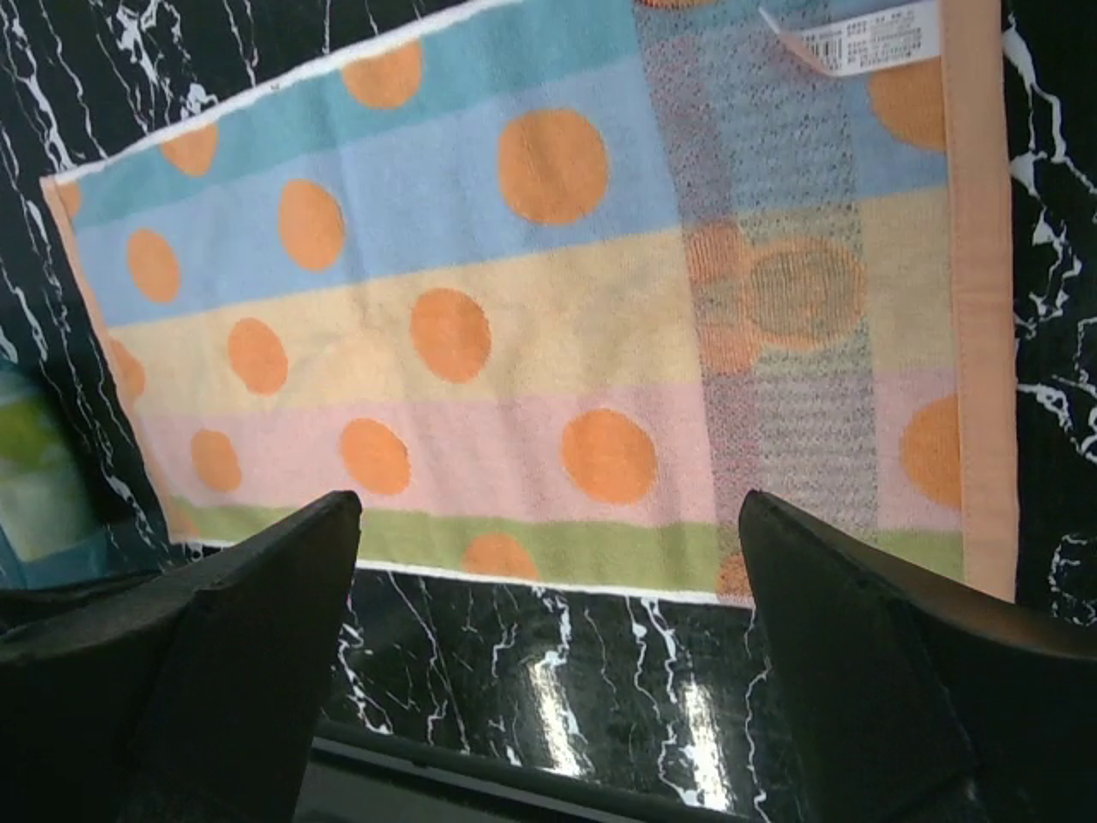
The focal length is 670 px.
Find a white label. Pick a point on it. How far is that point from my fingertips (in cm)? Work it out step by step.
Where the fingertips would meet: at (547, 506), depth ≈ 14.9 cm
White label: at (900, 35), depth ≈ 19.6 cm
Forward = object depth − fingertip depth = 19.6 − 14.9 = 4.7 cm
Right of the fingertips ≈ 10.4 cm
Down from the fingertips ≈ -13.3 cm
Distance = √(forward² + right² + down²) = √(4.7² + 10.4² + (-13.3)²) = 17.5 cm
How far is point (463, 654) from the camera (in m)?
0.376
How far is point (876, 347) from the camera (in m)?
0.228
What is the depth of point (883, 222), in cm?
21.3
